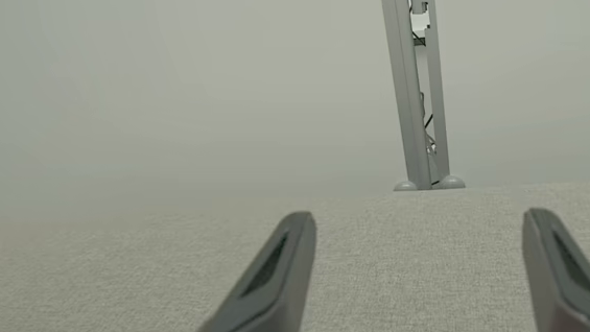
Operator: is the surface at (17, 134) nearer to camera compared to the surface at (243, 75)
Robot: No.
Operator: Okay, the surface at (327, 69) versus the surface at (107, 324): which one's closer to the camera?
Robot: The surface at (107, 324).
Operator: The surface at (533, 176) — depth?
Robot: Approximately 73.1 cm.
